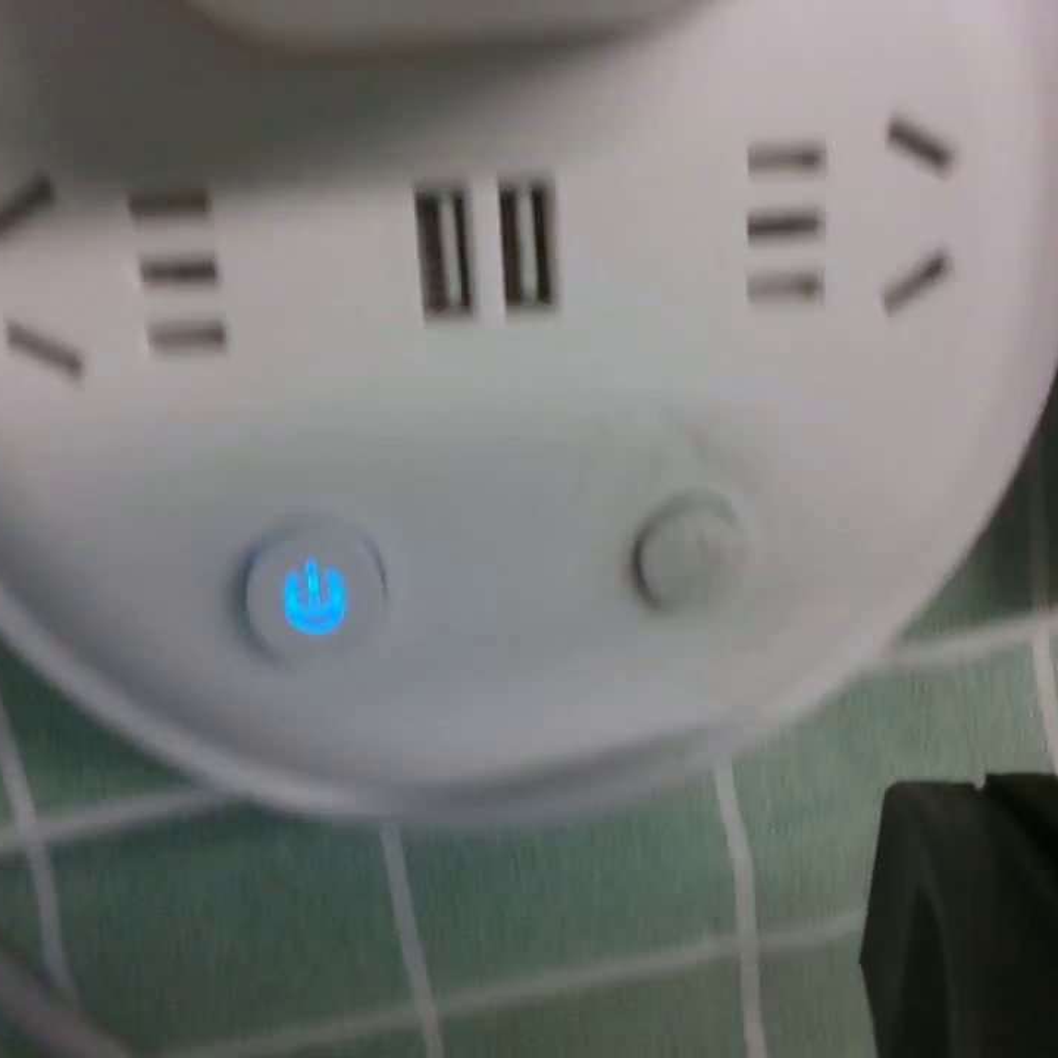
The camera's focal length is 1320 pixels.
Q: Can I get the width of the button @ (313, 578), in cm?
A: 1.5 cm
